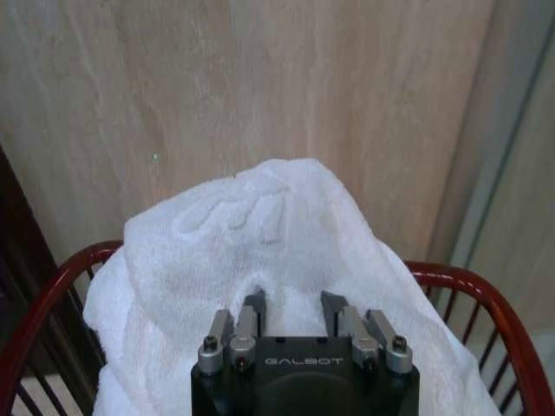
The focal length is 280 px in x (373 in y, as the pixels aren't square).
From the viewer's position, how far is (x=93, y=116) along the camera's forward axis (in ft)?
0.944

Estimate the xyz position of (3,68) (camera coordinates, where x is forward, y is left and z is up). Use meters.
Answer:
(0.260, 0.256, 0.101)

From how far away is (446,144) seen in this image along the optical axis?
33.5 cm

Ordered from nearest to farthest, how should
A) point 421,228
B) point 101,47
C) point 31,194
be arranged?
point 101,47
point 31,194
point 421,228

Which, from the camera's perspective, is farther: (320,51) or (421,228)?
(421,228)

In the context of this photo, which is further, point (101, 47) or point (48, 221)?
point (48, 221)

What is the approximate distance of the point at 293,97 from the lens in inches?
11.76

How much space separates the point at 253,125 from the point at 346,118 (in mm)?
104

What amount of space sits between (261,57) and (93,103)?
17.4 centimetres

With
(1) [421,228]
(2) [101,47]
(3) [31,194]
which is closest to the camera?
(2) [101,47]

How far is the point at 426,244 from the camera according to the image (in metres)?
0.402

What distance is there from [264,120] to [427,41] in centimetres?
17.7

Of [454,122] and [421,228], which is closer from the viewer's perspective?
[454,122]

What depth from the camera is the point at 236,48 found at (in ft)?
0.895

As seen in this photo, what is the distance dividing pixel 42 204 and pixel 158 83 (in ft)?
0.607

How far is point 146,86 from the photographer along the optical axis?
0.281 meters

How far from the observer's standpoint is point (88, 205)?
33.2 cm

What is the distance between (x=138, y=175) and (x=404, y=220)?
1.122ft

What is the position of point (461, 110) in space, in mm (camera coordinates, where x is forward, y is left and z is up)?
(317, -208, 88)

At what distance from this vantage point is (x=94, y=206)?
333 millimetres

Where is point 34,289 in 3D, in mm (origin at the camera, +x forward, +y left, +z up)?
(343, 302, -70)

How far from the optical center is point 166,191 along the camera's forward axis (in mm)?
334

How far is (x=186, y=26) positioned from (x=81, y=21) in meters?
0.091
